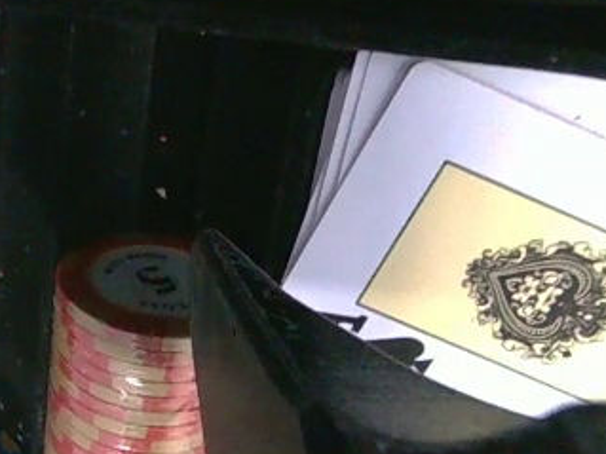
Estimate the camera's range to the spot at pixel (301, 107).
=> about 15.4cm
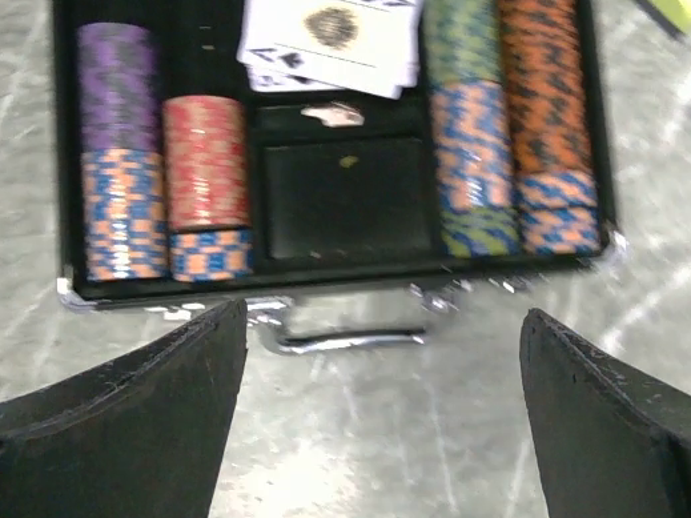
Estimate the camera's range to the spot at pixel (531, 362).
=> about 13.0cm
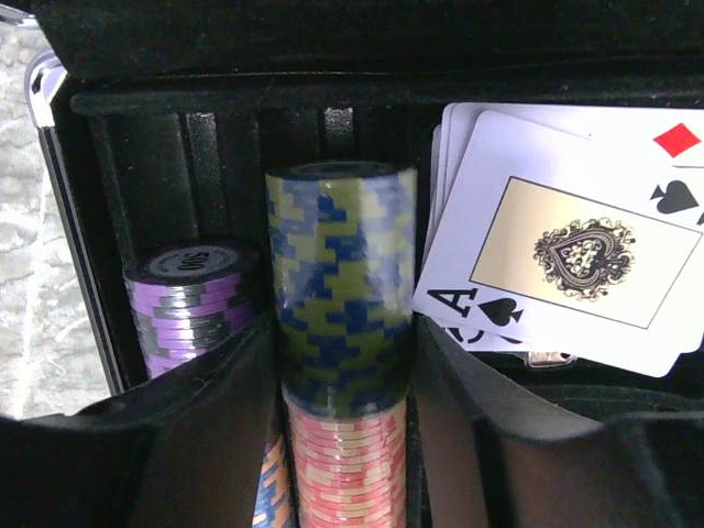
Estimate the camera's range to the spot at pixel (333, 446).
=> about 14.8cm
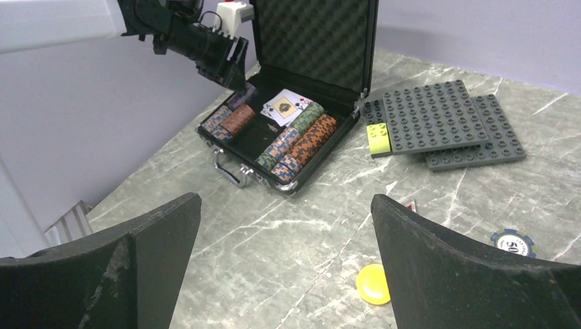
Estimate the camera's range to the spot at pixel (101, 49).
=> about 58.5cm
